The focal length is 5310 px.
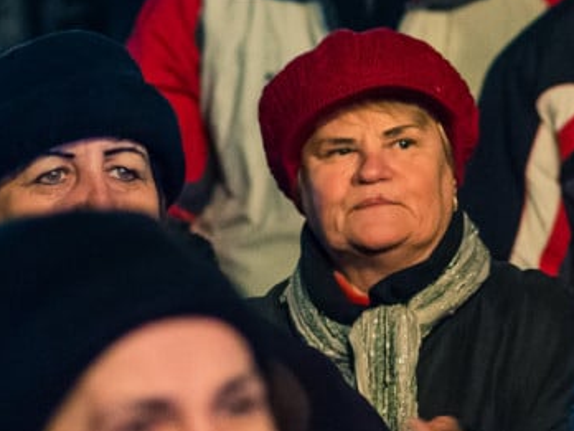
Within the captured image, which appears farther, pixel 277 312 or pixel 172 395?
pixel 277 312

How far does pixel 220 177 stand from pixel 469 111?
3091 millimetres

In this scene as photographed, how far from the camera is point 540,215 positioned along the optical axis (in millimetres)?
13581

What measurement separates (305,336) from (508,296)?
1.47ft

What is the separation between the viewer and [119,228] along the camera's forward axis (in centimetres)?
725

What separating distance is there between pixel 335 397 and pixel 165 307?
2.06 metres

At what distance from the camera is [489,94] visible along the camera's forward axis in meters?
14.0

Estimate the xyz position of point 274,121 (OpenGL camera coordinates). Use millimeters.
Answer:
(-27, 205, -11615)

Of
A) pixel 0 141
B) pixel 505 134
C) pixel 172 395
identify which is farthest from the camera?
pixel 505 134

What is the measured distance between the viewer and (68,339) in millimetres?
6916

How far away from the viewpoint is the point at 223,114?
14.6 m

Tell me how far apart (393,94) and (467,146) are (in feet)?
1.19

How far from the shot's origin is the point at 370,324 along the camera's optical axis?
11.2m

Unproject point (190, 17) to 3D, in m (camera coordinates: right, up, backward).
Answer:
(-0.27, 0.55, -14.87)

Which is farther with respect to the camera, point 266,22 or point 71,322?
point 266,22

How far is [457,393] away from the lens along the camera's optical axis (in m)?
11.2

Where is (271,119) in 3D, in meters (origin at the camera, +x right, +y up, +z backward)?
(-0.03, 0.21, -11.64)

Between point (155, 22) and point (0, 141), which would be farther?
point (155, 22)

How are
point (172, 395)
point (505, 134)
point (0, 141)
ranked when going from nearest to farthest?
1. point (172, 395)
2. point (0, 141)
3. point (505, 134)

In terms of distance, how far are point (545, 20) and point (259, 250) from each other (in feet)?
3.23

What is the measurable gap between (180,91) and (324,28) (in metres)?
0.44

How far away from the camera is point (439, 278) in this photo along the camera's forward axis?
443 inches

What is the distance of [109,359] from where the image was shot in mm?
6868
